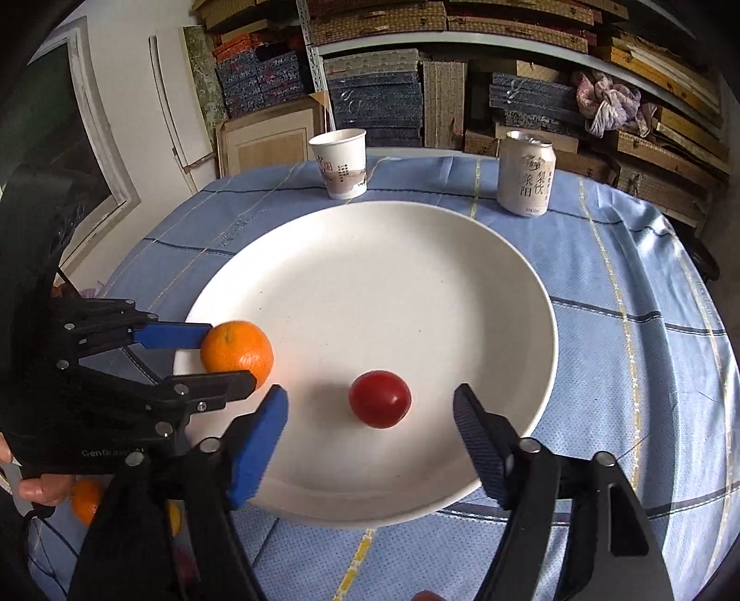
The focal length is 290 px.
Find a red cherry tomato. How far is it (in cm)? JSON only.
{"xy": [379, 399], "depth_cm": 13.3}
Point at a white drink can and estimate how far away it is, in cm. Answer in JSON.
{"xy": [526, 172], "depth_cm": 23.7}
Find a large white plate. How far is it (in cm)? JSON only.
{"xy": [393, 278], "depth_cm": 22.7}
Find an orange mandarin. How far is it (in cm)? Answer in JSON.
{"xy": [237, 350], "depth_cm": 15.2}
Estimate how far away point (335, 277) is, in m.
0.24
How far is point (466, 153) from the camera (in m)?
0.98
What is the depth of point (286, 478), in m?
0.13
